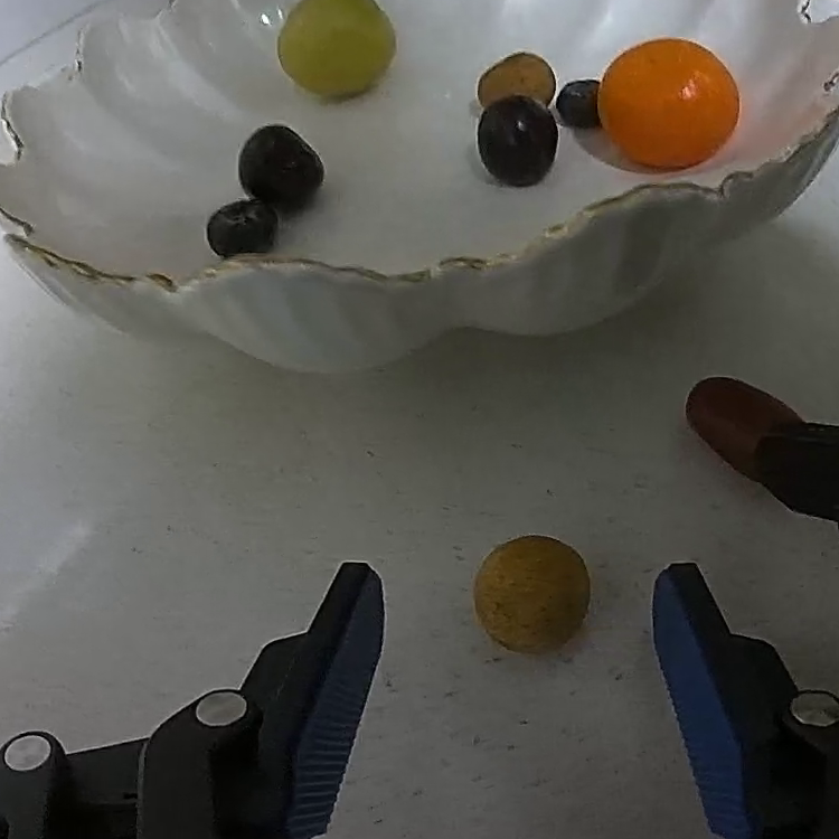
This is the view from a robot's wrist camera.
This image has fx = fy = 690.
- Left or right: which direction should I push the white scalloped bowl at 256,314 to widen its gap from the photo's centre line?
- Left
- Assuming x increases rightward, does the white scalloped bowl at 256,314 have a larger x-coordinate than the image's centre pixel?
- No
- If the green fruit at 337,40 stays put and the round brown-yellow fruit at 530,594 is nudged so they separate, which way is the round brown-yellow fruit at 530,594 nudged, left or right, as the camera sees it?
- Right
- To make the dark red oval fruit at 732,415's bounding box enclose the round brown-yellow fruit at 530,594 as well, do you extend it on the left or right side?
- Left
- Which word should not go in the gap of 'in real life, the round brown-yellow fruit at 530,594 is ___ than the green fruit at 337,40', smaller or bigger?
- Bigger
- If the photo were rotated 180 degrees, which side of the green fruit at 337,40 would the dark red oval fruit at 732,415 be on, left or right?
- Left
